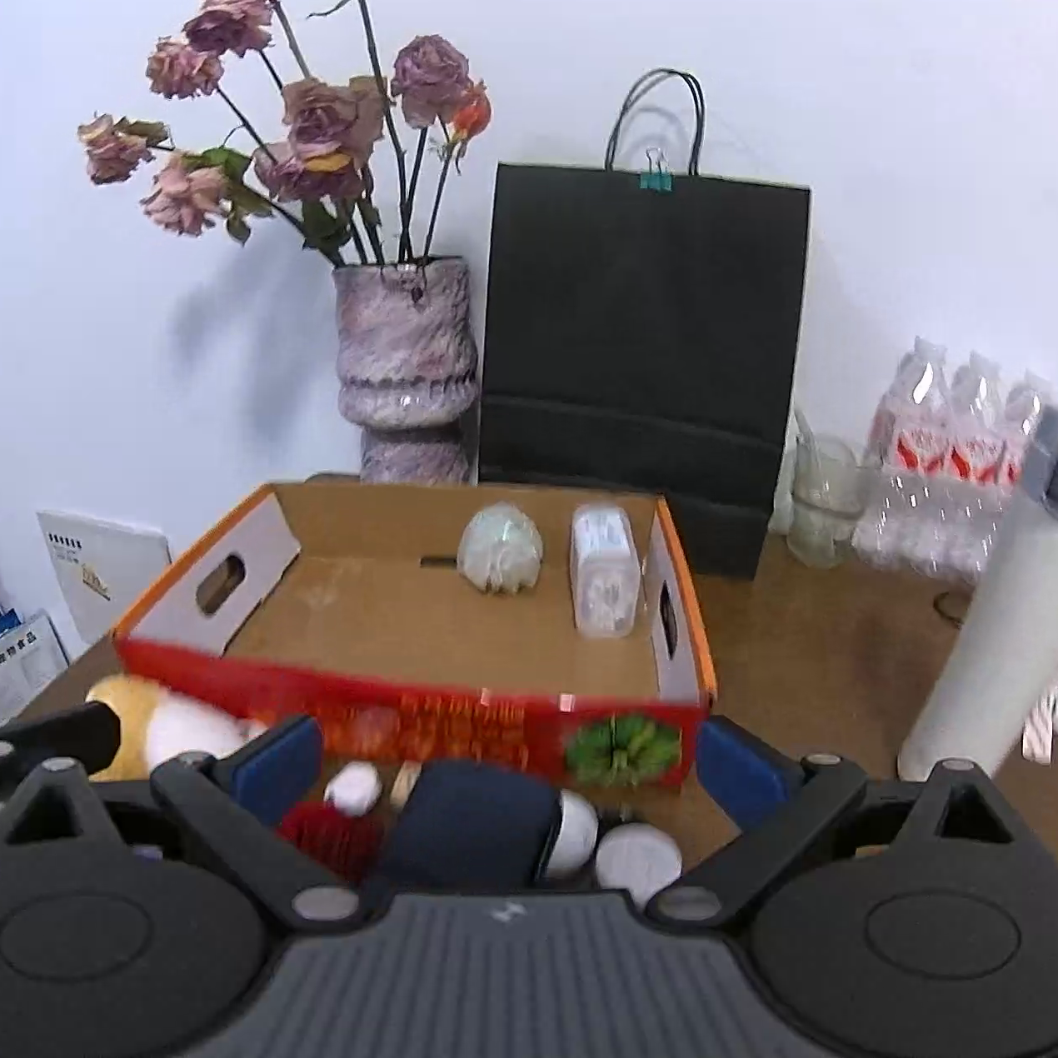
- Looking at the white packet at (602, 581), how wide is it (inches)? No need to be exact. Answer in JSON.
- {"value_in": 2}
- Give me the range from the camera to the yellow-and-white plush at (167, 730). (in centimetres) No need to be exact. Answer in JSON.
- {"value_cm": 27}
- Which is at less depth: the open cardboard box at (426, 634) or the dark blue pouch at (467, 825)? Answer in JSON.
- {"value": "dark blue pouch"}
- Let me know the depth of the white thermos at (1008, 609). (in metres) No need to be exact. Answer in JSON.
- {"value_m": 0.22}
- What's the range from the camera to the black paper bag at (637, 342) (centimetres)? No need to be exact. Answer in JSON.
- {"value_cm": 44}
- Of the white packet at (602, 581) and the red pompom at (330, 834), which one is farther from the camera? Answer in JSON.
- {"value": "white packet"}
